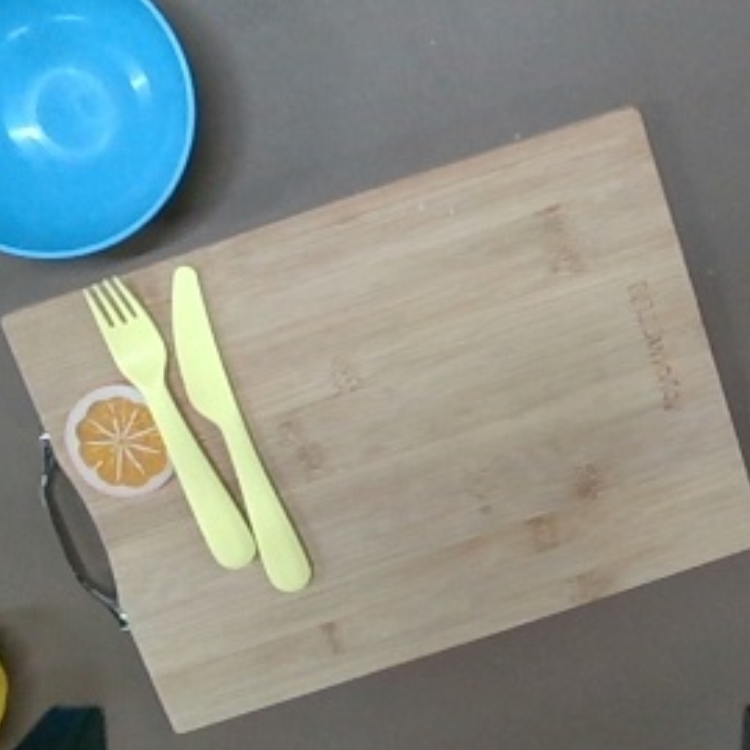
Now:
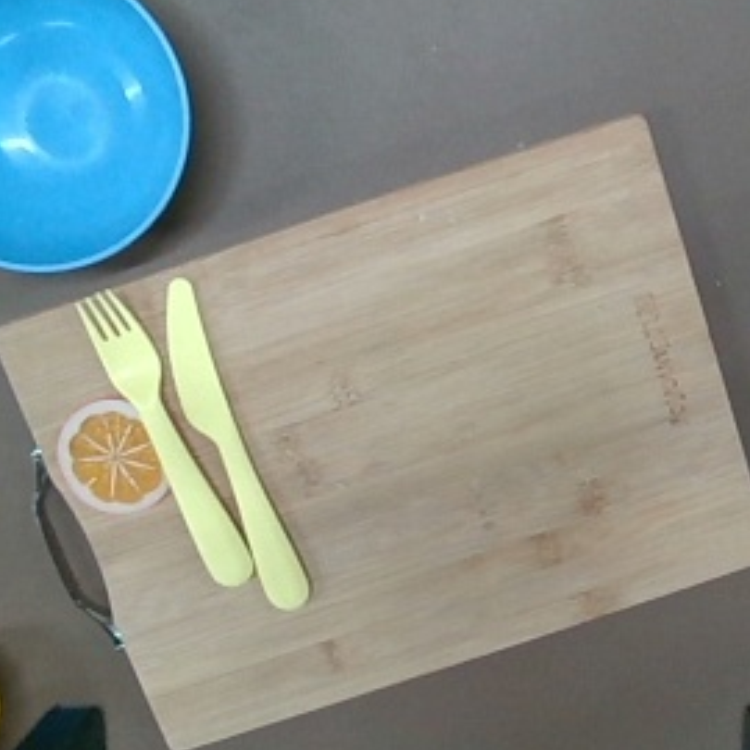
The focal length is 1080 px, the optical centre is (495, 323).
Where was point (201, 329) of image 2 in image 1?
[205, 315]
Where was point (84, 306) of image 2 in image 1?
[92, 293]
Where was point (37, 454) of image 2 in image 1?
[45, 438]
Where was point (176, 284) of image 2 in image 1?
[181, 272]
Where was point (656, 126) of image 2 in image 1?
[650, 118]
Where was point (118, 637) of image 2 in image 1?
[123, 619]
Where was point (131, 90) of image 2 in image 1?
[138, 82]
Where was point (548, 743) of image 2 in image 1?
[545, 725]
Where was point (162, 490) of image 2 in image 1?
[167, 473]
